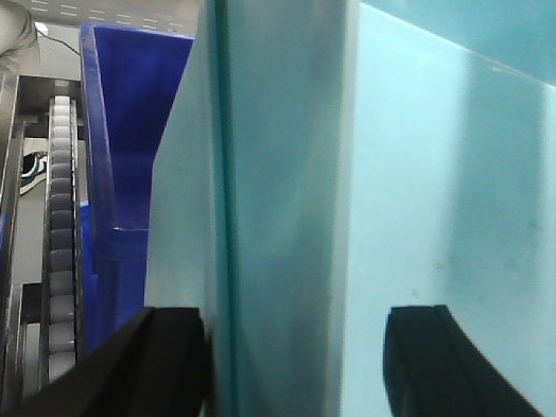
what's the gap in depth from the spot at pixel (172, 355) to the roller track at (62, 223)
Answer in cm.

about 51.4 cm

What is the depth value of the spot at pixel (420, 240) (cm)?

about 21.1 cm

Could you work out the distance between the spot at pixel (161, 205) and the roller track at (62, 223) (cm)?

about 44.8 cm

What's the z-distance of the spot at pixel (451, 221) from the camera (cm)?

about 22.0 cm

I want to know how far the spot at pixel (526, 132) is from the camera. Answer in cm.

about 25.2 cm

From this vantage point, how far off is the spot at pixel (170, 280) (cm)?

about 18.3 cm

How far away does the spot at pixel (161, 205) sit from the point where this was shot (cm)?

about 21.0 cm

